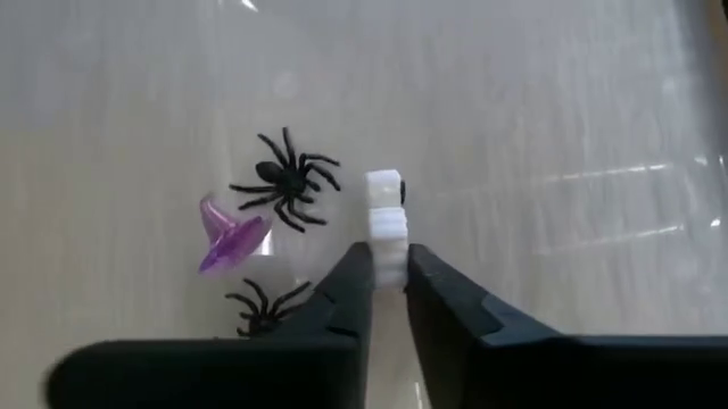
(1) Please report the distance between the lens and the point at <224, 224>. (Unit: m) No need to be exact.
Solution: 0.12
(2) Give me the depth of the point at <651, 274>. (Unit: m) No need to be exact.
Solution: 0.11
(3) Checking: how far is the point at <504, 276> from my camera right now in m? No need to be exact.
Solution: 0.11
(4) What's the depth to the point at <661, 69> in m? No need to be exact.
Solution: 0.12
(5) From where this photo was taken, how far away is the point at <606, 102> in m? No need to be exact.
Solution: 0.12
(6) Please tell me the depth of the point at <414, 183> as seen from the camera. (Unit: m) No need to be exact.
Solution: 0.12
